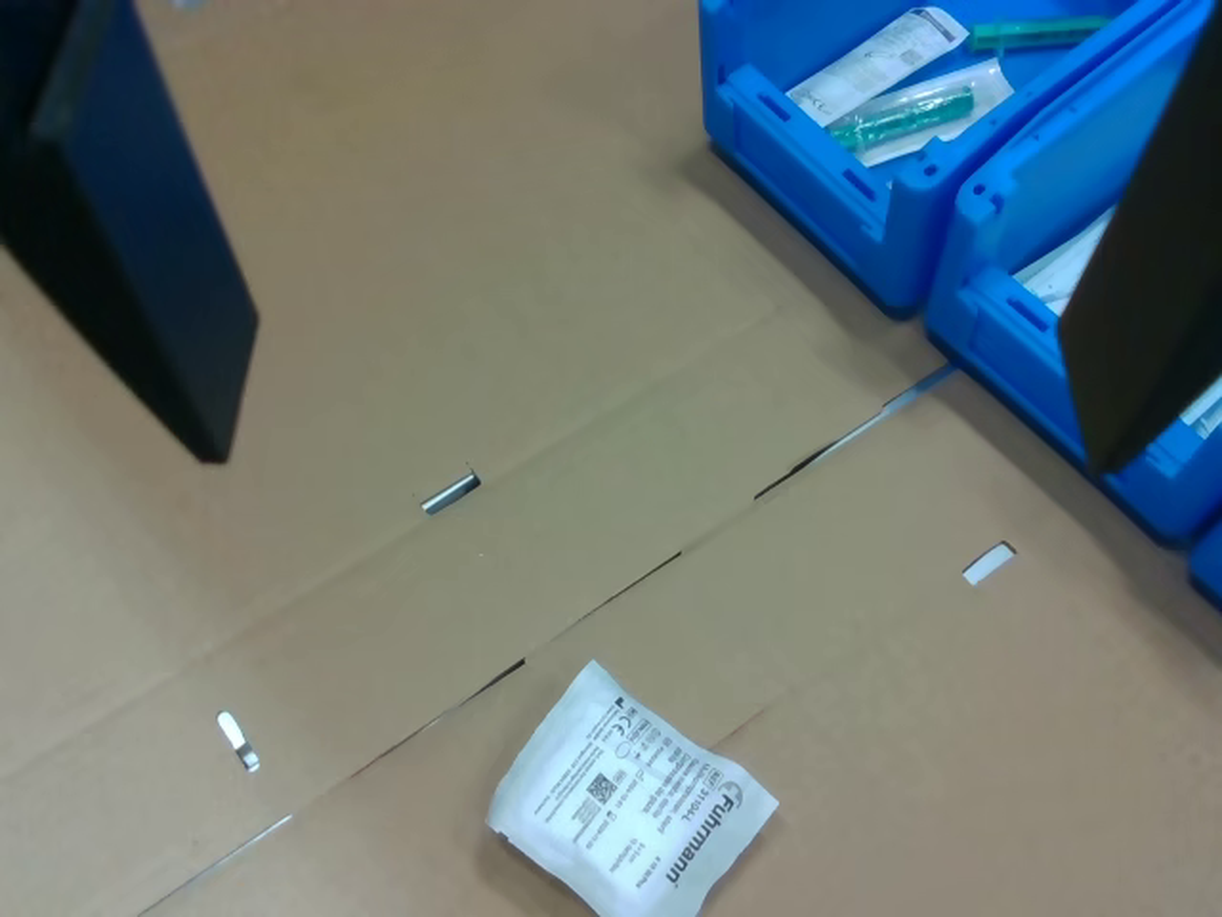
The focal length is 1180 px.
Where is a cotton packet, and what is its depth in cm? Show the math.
Location: (632, 791)
Opposite edges: (532, 736), (721, 879)
Size in pixels = sqrt((721 - 532)**2 + (879 - 736)**2) = 237 px
Real size ~ 8.1 cm
Depth = focal length * real size / size in pixels = 1180 * 8.1 / 237 = 40.3 cm
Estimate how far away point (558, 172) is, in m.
0.610
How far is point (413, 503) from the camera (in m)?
0.504
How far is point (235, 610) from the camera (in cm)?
47.5
